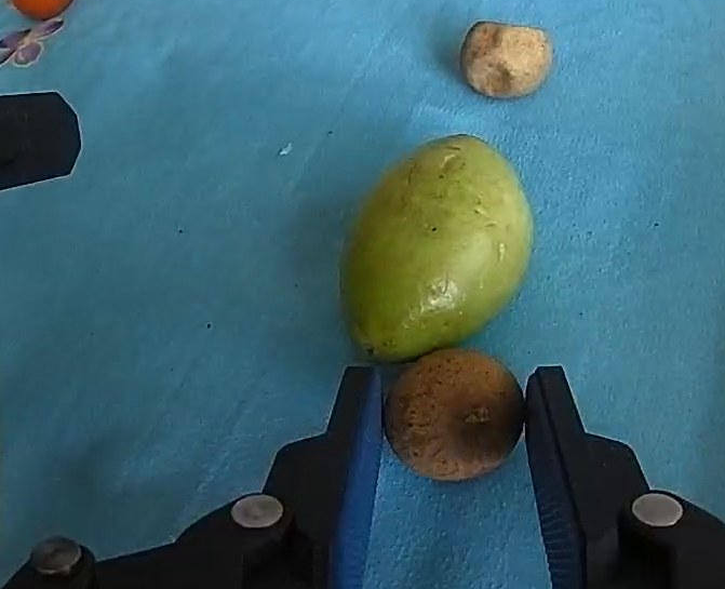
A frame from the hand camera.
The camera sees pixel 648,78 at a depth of 175mm.
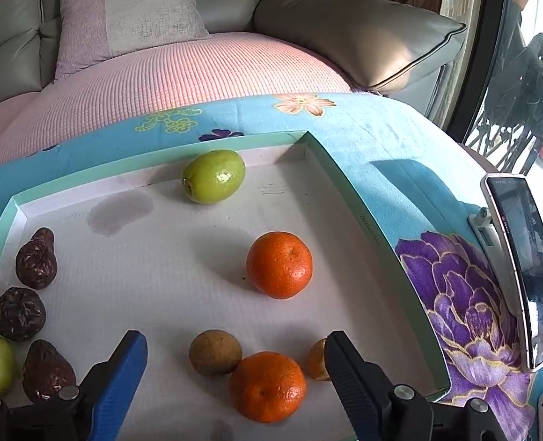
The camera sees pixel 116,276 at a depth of 174mm.
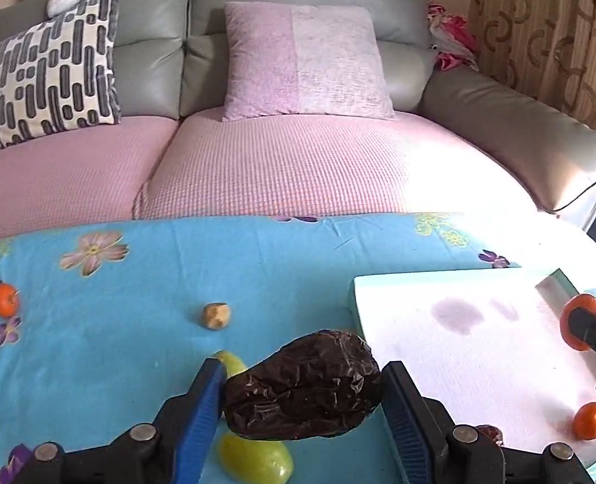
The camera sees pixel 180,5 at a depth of 828mm.
